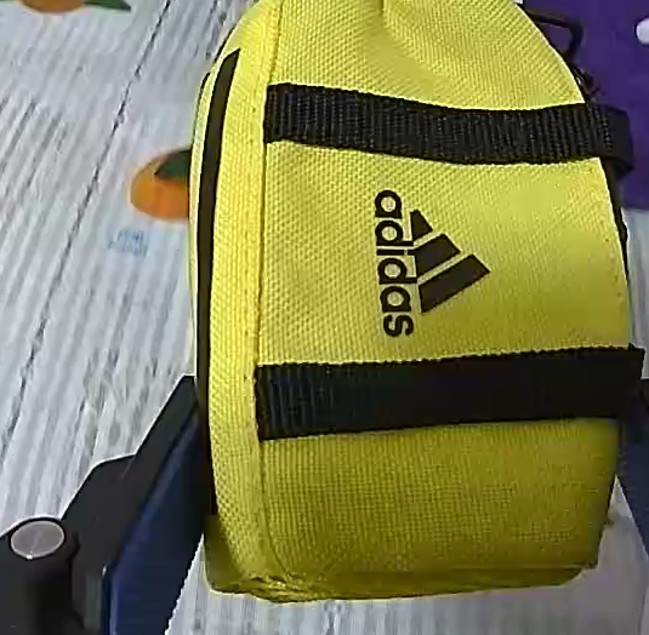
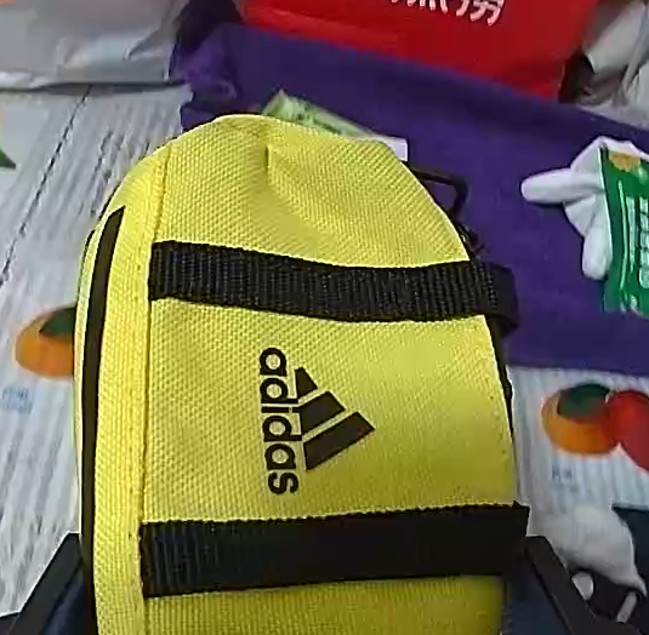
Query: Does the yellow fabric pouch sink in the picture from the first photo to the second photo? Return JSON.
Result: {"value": "yes"}
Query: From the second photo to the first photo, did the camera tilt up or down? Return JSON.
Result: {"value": "down"}
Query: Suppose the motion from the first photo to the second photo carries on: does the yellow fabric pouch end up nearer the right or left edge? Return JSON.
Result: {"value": "left"}
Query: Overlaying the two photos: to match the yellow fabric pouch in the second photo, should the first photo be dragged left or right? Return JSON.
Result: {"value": "left"}
